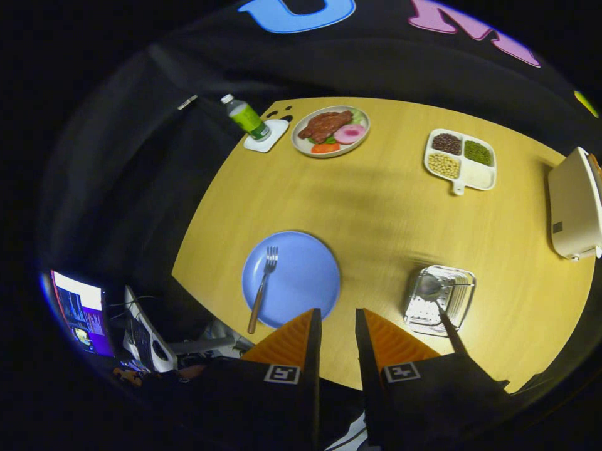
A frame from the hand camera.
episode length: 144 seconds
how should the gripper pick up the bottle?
grip it gently around the middle and keep it upright while lifting.

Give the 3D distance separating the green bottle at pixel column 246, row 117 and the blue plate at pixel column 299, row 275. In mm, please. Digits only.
507

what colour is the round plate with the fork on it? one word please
blue

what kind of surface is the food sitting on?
it's on a light yellowish table with a wood-like look.

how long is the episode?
144 seconds

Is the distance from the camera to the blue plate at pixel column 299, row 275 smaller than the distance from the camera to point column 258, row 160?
yes

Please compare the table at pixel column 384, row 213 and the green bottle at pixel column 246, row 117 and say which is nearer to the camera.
table

